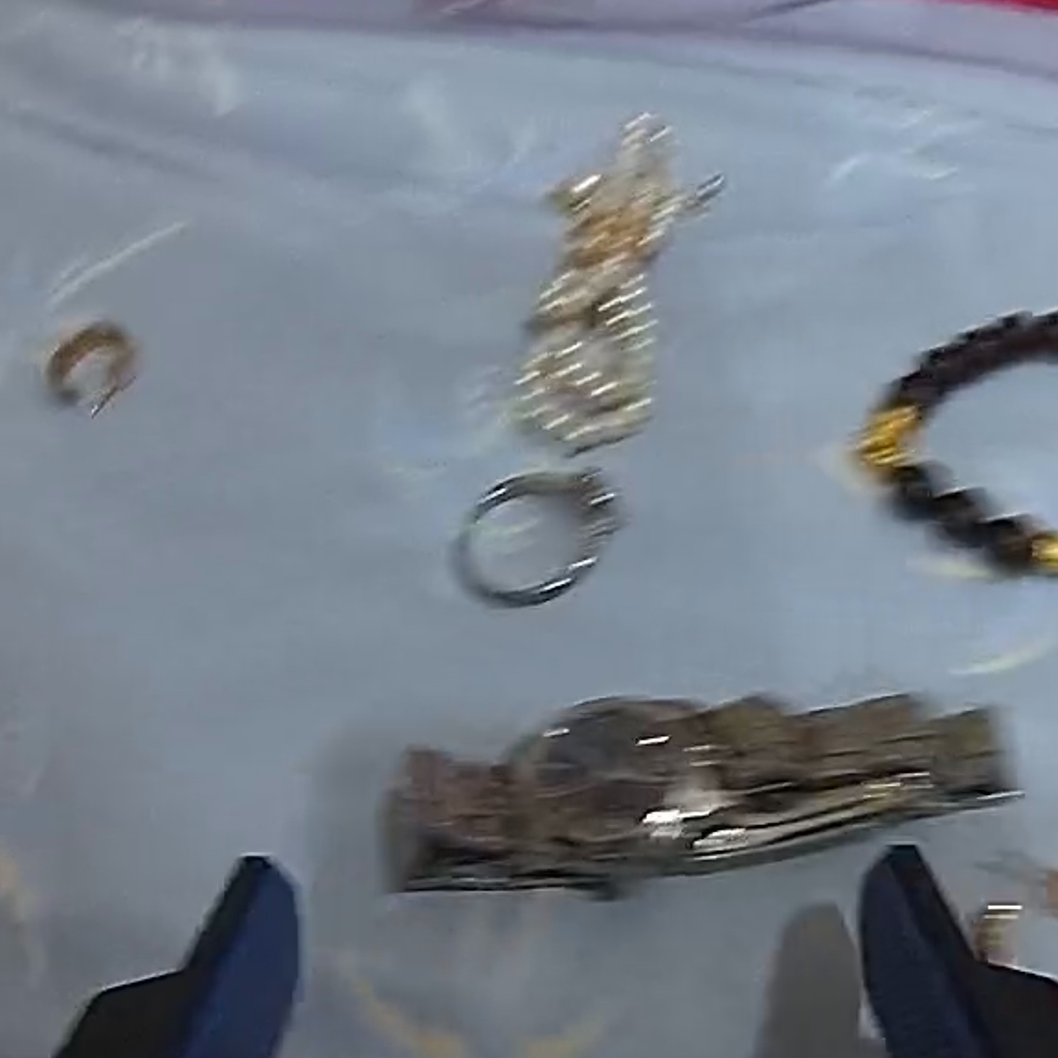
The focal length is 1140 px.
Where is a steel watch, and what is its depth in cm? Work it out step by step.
Location: (695, 796)
Endpoints: (384, 848), (990, 712)
Span in pixels = √((990 − 384)² + (848 − 712)²) = 621 px
Real span ≈ 8.1 cm
Distance = focal length × real span / span in pixels = 1140 × 8.1 / 621 = 14.9 cm
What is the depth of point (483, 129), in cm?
22.5
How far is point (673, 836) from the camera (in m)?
0.136
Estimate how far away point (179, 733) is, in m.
0.158
